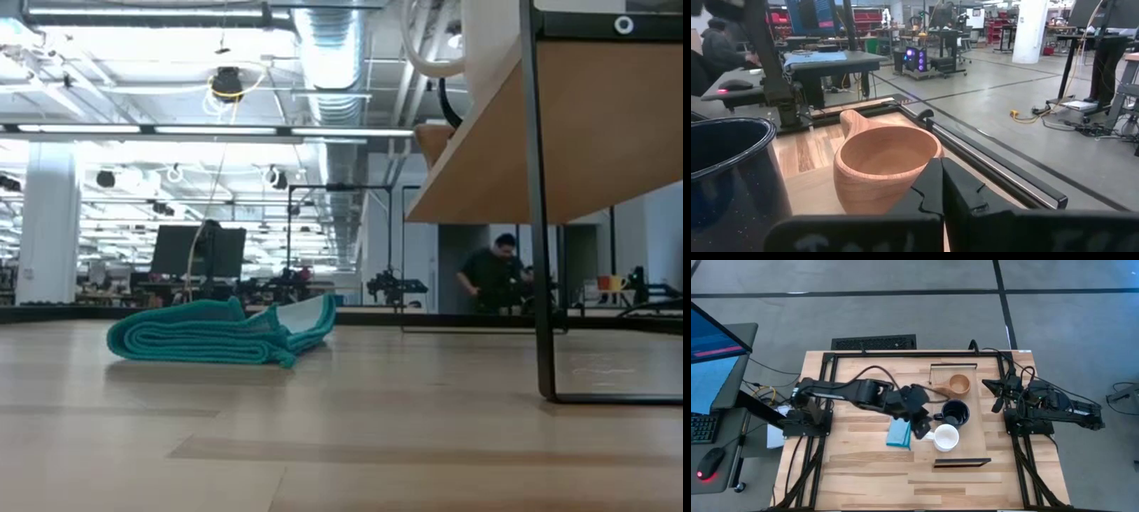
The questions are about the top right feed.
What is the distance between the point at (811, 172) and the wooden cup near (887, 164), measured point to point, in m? 0.101 metres
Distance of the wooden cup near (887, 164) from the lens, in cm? 22.4 centimetres
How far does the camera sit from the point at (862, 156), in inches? 8.3 inches
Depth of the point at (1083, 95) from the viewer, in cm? 316.2 centimetres
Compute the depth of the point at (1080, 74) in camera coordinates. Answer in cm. 386.7 centimetres
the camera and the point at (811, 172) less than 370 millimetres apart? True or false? true
